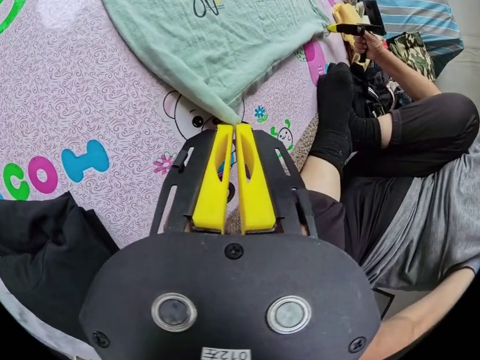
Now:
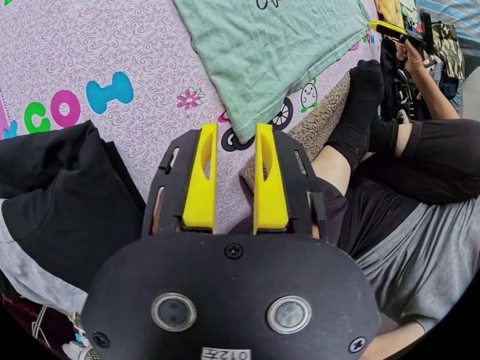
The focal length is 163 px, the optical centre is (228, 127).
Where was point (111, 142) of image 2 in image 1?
[92, 210]
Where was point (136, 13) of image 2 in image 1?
[106, 77]
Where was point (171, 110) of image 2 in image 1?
[148, 176]
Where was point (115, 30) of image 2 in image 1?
[87, 96]
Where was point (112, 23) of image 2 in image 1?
[83, 88]
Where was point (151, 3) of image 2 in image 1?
[121, 66]
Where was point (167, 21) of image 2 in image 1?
[138, 85]
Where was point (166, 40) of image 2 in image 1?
[138, 106]
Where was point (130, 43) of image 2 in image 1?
[102, 109]
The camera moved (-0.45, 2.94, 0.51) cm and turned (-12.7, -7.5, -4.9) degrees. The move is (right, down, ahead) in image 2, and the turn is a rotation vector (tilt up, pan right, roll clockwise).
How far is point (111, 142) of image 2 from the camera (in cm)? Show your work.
Same point in image 1: (92, 210)
Lens distortion: too large to triangulate
Depth: about 15.2 cm
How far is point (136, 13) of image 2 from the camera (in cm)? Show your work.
Same point in image 1: (106, 77)
Lens distortion: too large to triangulate
Depth: about 13.6 cm
